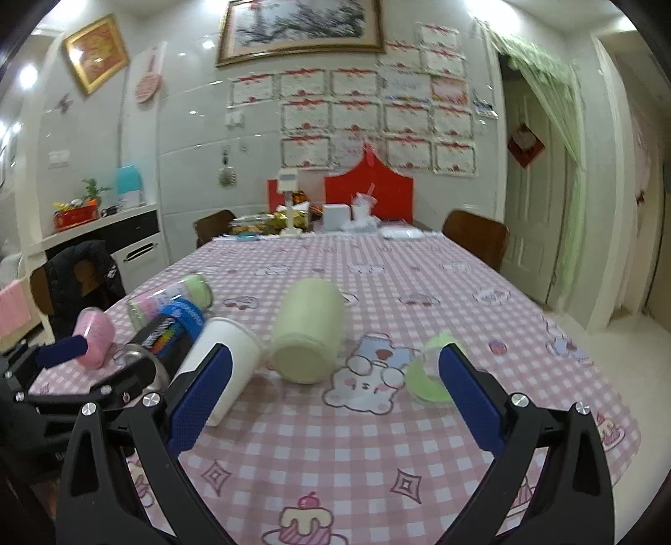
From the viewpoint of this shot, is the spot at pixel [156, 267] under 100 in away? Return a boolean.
true

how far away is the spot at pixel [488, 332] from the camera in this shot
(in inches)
12.1

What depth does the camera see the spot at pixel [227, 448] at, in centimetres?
16.4

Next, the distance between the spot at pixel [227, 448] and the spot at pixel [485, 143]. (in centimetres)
164.2

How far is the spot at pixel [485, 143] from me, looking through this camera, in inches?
45.8

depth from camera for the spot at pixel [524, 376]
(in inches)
8.6

